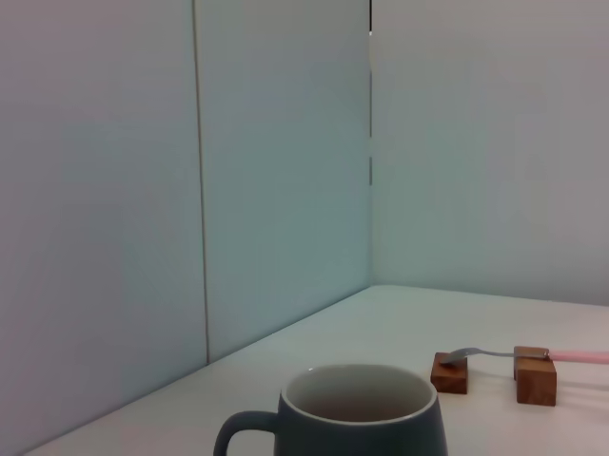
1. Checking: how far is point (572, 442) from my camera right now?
The depth is 0.405 meters.
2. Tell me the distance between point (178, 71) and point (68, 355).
roughly 0.262 meters
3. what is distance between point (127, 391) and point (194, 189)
It's about 0.191 meters.
